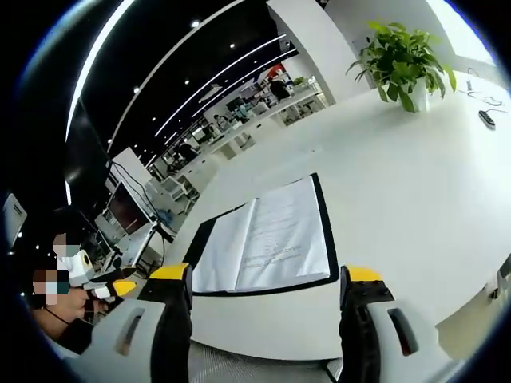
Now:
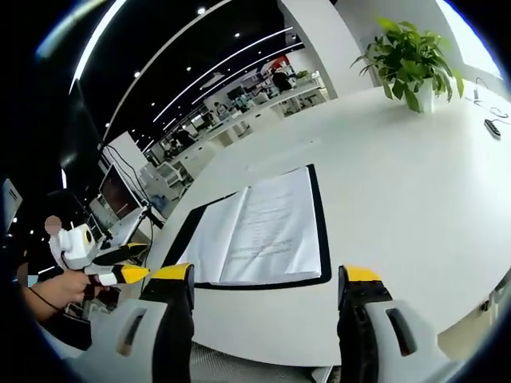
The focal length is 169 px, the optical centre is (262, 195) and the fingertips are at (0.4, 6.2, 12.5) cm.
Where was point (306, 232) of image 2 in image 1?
[313, 237]
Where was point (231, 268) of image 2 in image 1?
[245, 276]
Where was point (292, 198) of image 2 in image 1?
[298, 207]
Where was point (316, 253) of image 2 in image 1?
[324, 256]
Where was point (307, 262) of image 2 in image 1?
[316, 265]
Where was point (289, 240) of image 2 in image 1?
[298, 246]
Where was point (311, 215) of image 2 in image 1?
[318, 221]
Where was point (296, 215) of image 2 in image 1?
[303, 222]
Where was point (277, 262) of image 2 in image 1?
[289, 266]
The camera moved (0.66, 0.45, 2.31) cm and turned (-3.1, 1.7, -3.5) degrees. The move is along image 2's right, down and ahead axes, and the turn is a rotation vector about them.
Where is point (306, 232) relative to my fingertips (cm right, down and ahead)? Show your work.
Same point in image 1: (313, 237)
Lens distortion: small
With the camera's turn undone = (313, 237) rotated by (3.1, -1.7, 3.5) degrees = (305, 230)
Disparity in y = 230 - 232 = -2 px, too small to triangulate
Depth ≈ 26.8 cm
Right of the camera ≈ 7.3 cm
Down from the camera ≈ 6.2 cm
Offset = (right, down, depth) - fingertips = (7.3, 6.2, 26.8) - (0.4, 6.2, 12.5) = (6.9, 0.0, 14.3) cm
Between the fingers? no
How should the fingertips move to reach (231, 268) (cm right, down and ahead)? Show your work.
Same point in image 1: (245, 276)
Lens distortion: small
With the camera's turn undone = (245, 276) rotated by (3.1, -1.7, 3.5) degrees = (236, 264)
Disparity in x = 236 - 231 = 5 px, too small to triangulate
Depth ≈ 29.1 cm
Right of the camera ≈ -5.8 cm
Down from the camera ≈ 13.7 cm
Offset = (right, down, depth) - fingertips = (-5.8, 13.7, 29.1) - (0.4, 6.2, 12.5) = (-6.2, 7.5, 16.6) cm
Between the fingers? no
